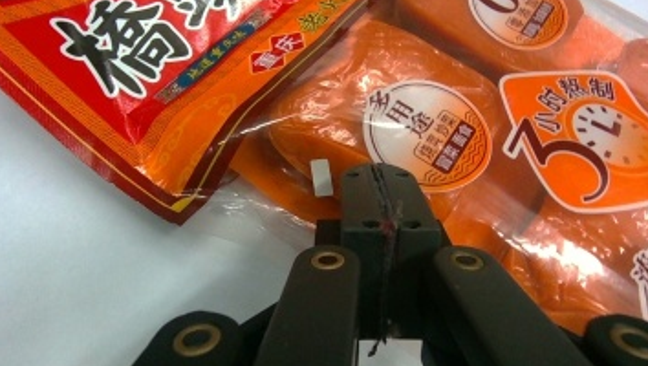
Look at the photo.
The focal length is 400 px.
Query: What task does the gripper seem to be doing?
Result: It seems to be reaching towards packaged goods, perhaps to pick one up.
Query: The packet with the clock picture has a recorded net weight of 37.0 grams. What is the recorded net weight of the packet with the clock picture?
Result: Its recorded net weight is 37.0 grams.
Query: Quick one: how much further out is the red packet at (134, 59) than the spot at pixel (63, 284)?
Result: Approximately 0.8 in.
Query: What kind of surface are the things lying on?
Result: A plain, pale surface
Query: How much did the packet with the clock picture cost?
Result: The photo doesn't show a price, so I can't tell what it cost.
Query: How far away from the viewer does the spot at pixel (370, 74) sit?
Result: Approximately 4.6 in.
